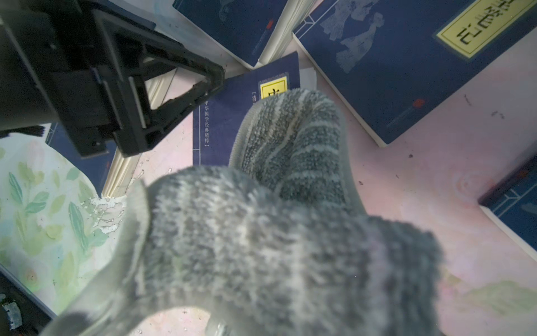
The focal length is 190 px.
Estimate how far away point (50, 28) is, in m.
0.084
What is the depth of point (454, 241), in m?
0.168
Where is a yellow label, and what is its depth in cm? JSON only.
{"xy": [275, 86], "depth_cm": 18.4}
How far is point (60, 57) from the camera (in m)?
0.090
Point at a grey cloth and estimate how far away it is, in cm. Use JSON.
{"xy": [278, 270], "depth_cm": 5.5}
